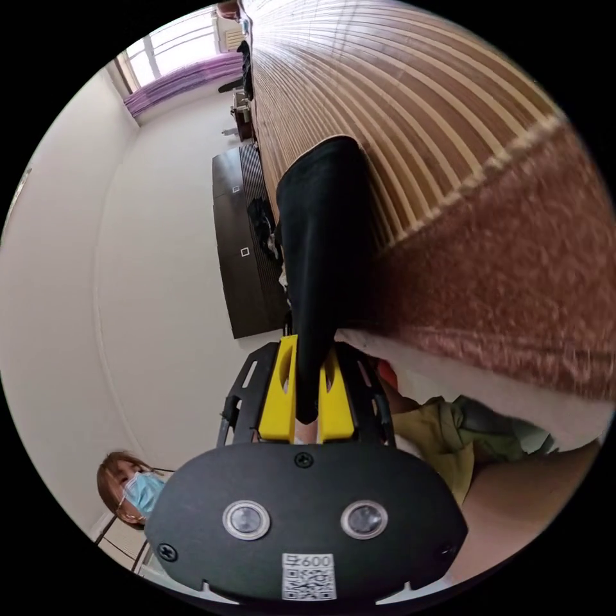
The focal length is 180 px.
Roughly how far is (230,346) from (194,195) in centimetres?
209.0

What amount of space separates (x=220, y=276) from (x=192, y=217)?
0.962 metres

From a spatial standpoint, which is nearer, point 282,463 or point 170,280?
point 282,463

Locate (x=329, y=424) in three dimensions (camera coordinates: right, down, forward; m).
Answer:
(0.009, 0.040, 0.061)

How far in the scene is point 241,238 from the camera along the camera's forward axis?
184.0cm

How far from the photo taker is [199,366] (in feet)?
5.698

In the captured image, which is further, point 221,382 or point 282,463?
point 221,382

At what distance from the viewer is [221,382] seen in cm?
183.8

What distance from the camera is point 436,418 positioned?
314mm

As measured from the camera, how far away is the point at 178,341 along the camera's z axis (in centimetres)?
164.9

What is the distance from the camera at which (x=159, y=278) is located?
1618 mm

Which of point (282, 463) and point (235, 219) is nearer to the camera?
point (282, 463)

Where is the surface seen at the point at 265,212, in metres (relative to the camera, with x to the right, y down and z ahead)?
(-0.332, -0.866, 1.289)

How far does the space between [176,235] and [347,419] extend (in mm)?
2615

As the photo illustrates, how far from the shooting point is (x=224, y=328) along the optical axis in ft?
6.196

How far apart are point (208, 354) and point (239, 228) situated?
146.6 cm

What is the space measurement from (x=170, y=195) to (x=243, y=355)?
8.034 feet

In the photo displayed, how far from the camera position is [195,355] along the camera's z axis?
173.0 centimetres

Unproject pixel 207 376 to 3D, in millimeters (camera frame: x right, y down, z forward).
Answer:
(-1096, 640, 1761)

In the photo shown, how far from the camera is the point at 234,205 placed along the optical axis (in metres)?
1.830

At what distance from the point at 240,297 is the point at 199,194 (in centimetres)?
159.3
